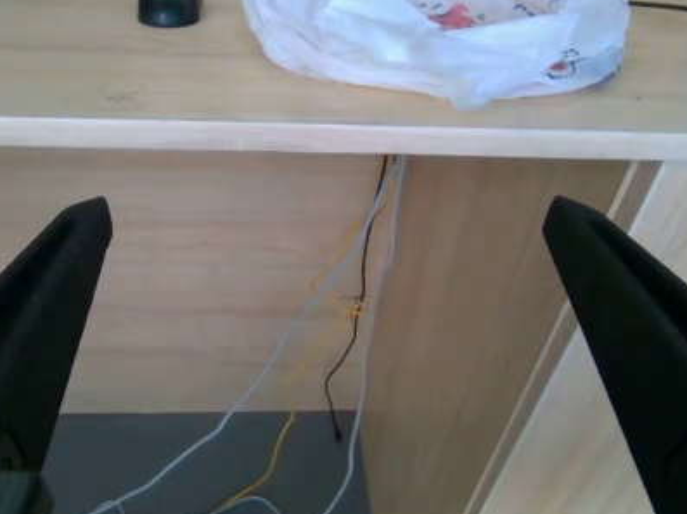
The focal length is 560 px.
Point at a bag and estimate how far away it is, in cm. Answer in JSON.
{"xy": [461, 9], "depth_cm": 47.4}
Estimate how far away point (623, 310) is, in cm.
10.0
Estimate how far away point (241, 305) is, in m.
1.010
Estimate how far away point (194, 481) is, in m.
1.082
